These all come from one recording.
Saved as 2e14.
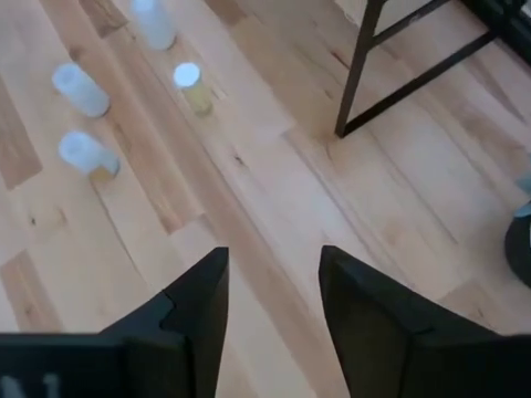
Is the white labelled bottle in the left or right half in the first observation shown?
left
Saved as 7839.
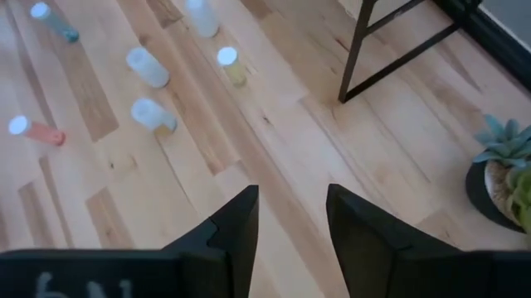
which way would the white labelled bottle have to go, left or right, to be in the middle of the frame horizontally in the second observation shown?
right
